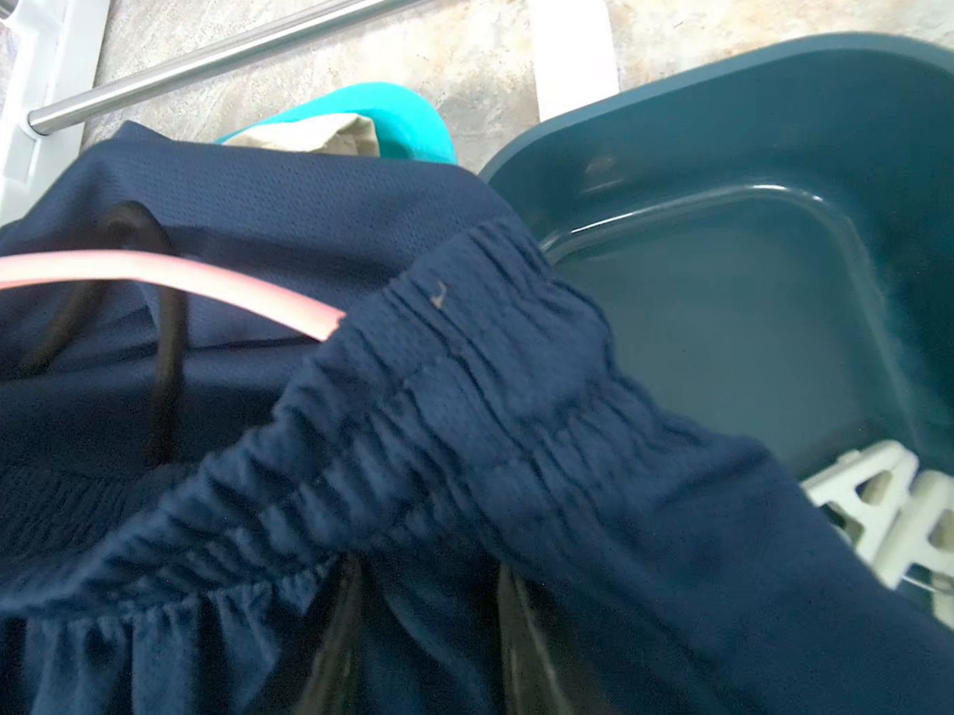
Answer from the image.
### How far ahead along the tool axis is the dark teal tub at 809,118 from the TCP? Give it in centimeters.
around 11.7cm

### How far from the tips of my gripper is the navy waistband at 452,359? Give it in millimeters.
around 47mm

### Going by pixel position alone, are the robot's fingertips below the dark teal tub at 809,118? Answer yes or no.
yes

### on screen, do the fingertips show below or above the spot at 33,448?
below

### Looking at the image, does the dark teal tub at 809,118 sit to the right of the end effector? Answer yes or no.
yes

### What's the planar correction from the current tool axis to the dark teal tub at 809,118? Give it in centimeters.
13.2cm to the right and 7.3cm up

